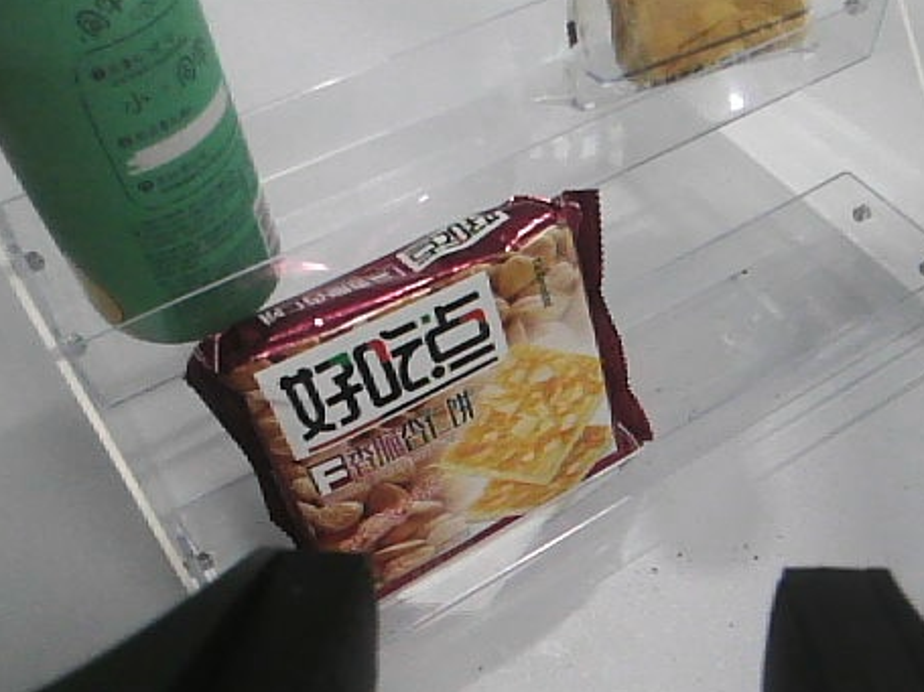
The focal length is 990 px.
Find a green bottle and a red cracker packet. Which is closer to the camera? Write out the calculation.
Green bottle: pixel (112, 126), depth ≈ 26.7 cm
Red cracker packet: pixel (427, 392), depth ≈ 33.0 cm
Comparison: 26.7 < 33.0
Answer: green bottle
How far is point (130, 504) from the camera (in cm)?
41.4
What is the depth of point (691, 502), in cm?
41.2
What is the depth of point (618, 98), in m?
0.395
